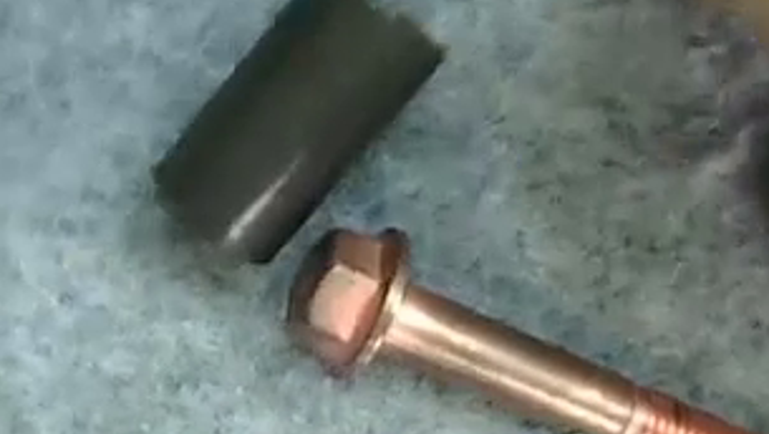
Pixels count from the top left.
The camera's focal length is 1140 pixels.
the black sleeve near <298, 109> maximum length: 34 millimetres
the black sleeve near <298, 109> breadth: 16 millimetres
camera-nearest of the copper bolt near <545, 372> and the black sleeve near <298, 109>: the black sleeve
